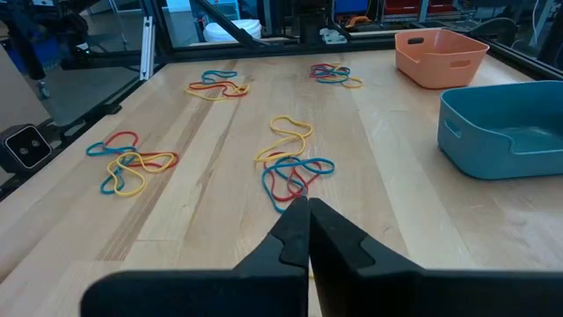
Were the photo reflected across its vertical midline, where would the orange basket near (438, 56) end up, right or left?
Left.

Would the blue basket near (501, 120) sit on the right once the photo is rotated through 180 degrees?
No.

